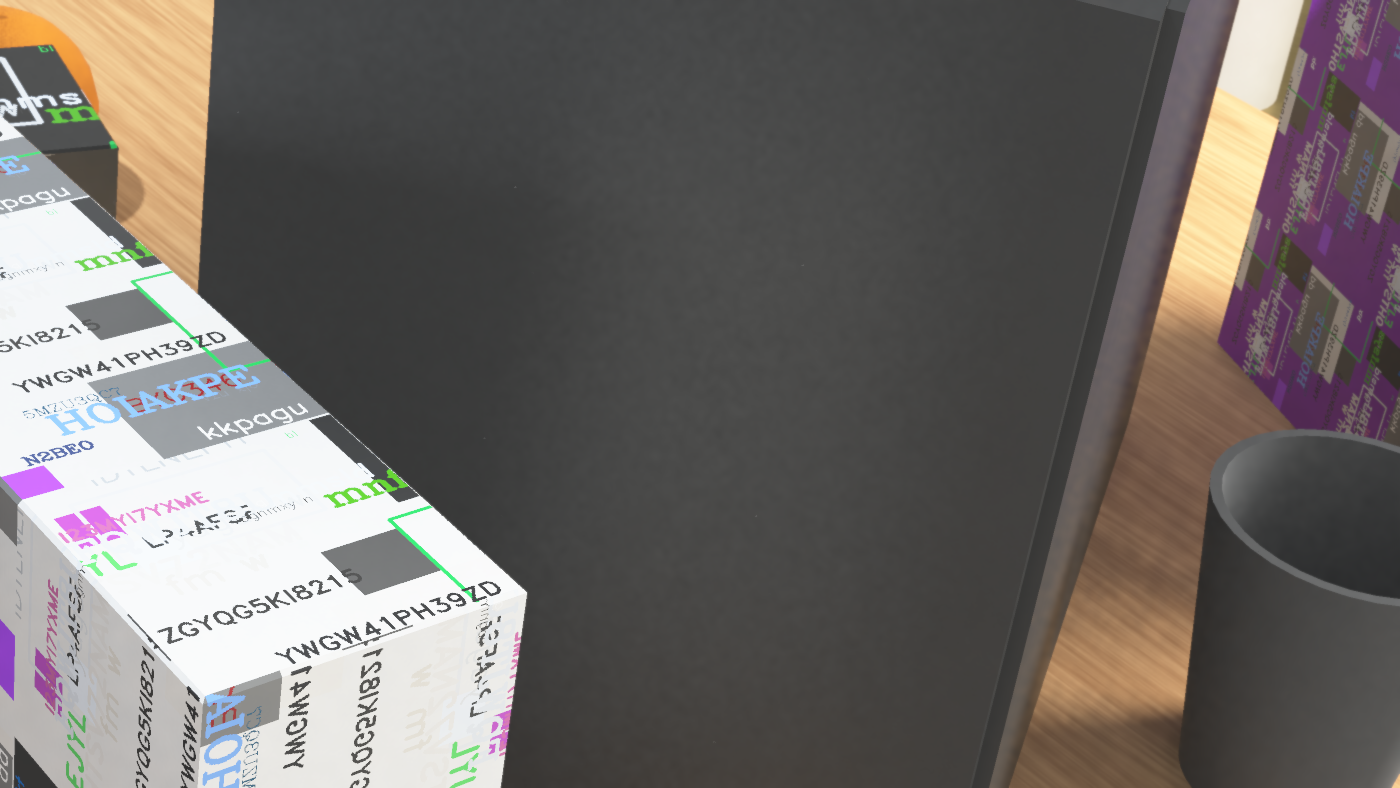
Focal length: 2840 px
Seen from the camera, the surface at (557, 291) lies at a depth of 0.550 meters.
The surface at (974, 461) lies at roughly 0.541 meters from the camera.
The distance between the lens and the surface at (547, 231) is 0.544 meters.
Looking at the surface at (652, 149) and the surface at (1063, 558), the camera sits closer to the surface at (652, 149).
The camera depth at the surface at (238, 55) is 0.545 meters.
